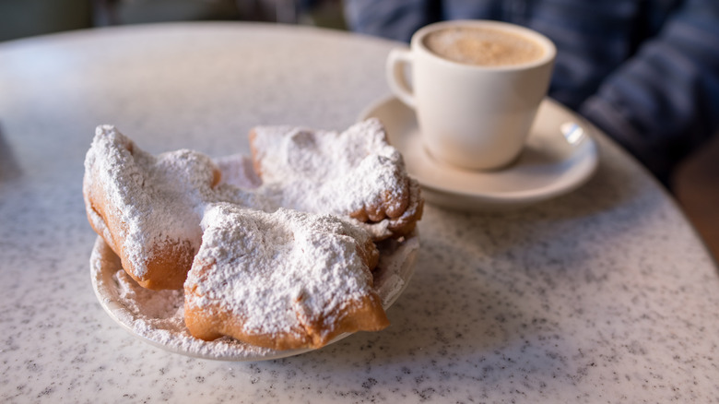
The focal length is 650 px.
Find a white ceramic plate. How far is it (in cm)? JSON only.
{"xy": [168, 304], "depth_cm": 30.5}
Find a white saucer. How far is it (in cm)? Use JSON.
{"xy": [511, 184], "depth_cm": 44.8}
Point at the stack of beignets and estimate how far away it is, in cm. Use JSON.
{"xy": [257, 231], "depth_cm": 28.7}
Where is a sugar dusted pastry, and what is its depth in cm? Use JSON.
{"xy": [280, 279], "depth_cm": 27.1}
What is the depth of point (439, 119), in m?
0.45
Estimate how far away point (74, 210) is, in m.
0.42
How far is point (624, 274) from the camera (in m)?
0.38
